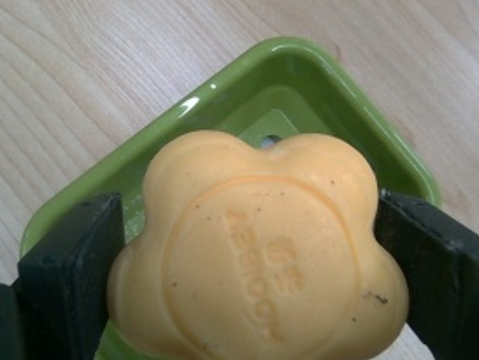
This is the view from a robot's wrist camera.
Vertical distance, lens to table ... 162 mm
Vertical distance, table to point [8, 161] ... 0 mm
